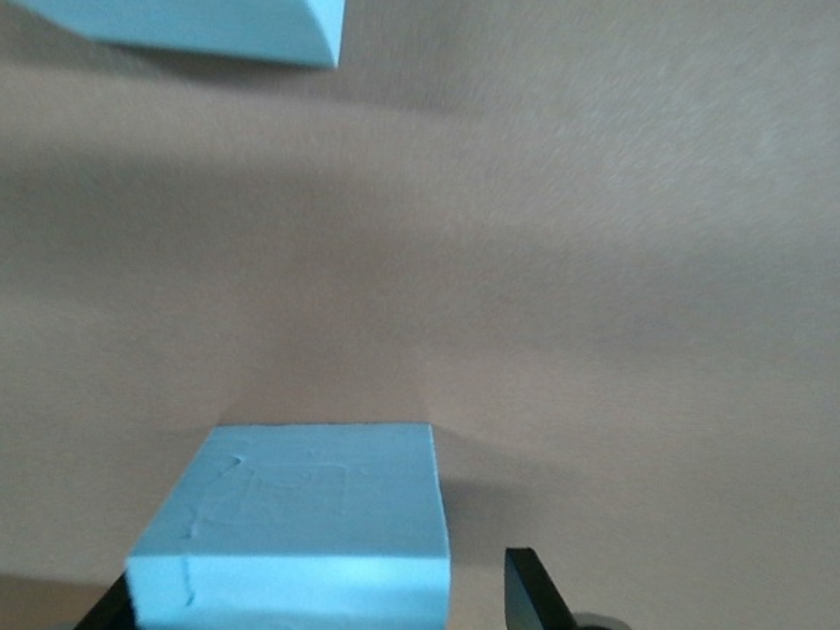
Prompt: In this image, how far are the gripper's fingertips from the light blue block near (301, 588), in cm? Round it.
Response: 7cm

